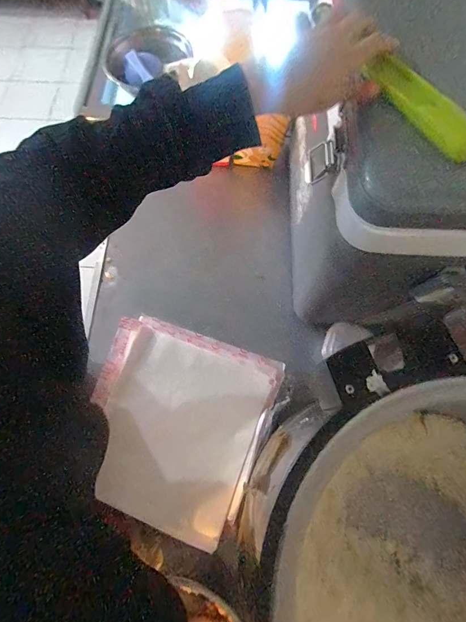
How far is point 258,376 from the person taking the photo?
581mm

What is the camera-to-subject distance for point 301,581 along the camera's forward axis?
1.081 ft

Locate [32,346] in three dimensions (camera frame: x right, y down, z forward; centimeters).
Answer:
(-19.2, 3.4, 30.8)

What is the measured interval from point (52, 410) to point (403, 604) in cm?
44.7

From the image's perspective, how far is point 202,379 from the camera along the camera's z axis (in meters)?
0.58

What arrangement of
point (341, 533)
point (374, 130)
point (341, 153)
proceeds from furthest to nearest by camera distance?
point (341, 533) > point (341, 153) > point (374, 130)

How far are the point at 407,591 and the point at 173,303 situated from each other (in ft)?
1.81

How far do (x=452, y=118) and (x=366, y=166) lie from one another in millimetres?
70

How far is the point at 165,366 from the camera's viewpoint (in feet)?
1.91

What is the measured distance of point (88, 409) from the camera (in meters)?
0.36

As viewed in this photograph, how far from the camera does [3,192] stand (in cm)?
22.1

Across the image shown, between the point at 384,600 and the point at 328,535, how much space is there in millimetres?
85

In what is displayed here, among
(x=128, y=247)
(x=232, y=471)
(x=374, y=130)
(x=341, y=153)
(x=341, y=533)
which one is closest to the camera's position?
(x=374, y=130)

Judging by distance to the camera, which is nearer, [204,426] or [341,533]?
[341,533]

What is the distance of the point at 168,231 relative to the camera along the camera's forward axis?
69.9 cm

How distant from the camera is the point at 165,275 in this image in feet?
2.25

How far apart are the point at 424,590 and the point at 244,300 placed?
1.602 feet

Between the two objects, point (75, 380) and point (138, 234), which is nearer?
point (75, 380)

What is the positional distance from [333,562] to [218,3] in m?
1.31

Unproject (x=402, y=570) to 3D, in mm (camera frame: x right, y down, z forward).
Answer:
(208, 320, 420)

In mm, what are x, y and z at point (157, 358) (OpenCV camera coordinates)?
(-136, 85, 583)

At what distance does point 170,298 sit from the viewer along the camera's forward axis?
2.222ft
